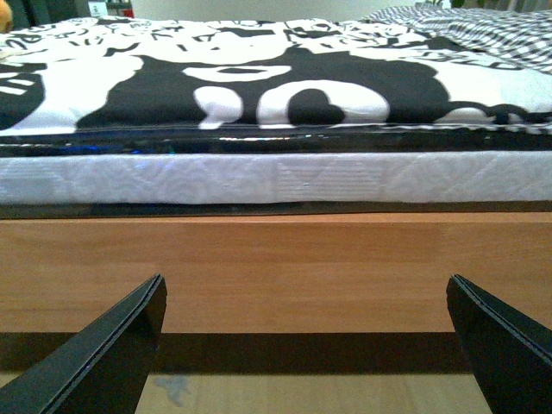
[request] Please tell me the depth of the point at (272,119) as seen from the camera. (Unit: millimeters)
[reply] about 290 millimeters
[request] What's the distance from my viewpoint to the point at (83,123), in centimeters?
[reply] about 29.0 centimeters
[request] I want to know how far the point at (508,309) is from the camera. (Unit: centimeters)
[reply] about 8.1 centimeters
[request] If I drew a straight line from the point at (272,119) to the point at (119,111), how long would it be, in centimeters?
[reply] about 12.9 centimeters
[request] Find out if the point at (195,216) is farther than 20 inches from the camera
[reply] no
